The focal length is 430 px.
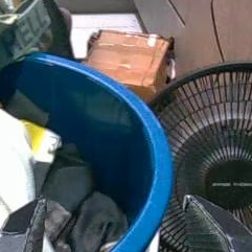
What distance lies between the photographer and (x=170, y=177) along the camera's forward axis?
1.010 ft

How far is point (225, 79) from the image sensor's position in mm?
611

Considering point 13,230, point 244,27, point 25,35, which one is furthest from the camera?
point 244,27

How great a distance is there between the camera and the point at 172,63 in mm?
1369

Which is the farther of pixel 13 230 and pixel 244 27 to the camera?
pixel 244 27

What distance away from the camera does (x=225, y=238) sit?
9.0cm

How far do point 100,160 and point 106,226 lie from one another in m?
0.075

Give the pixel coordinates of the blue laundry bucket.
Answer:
(127,170)

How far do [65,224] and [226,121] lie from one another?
1.107ft

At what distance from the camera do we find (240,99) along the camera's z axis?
61.6 cm

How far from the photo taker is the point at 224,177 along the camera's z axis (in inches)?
24.43

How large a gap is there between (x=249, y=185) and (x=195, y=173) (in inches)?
3.03

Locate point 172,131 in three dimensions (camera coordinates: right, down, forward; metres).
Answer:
(0.063, 0.008, 0.616)

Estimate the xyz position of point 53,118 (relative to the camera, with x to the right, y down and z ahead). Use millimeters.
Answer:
(-73, -7, 430)

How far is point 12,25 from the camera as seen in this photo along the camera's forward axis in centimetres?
39.0

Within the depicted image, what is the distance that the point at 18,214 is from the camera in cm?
9.4

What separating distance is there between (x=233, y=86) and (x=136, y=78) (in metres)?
0.635
